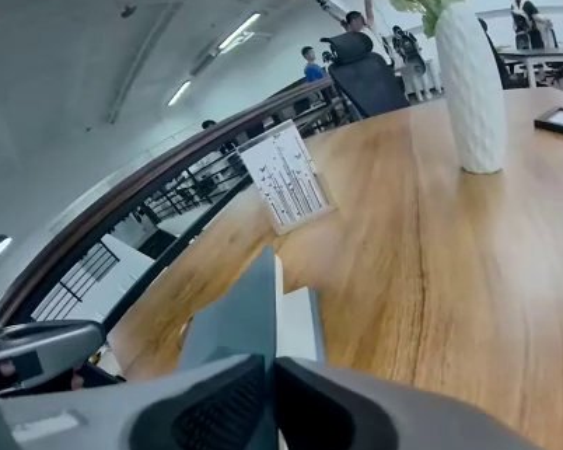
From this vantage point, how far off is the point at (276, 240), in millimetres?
About 324 millimetres
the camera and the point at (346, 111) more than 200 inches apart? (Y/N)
N
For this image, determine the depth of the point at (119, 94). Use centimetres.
About 360.6 centimetres
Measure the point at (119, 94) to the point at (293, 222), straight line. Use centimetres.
About 563.5 centimetres
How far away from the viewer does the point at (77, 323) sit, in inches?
About 4.7 inches
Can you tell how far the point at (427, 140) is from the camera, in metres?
About 0.374 metres
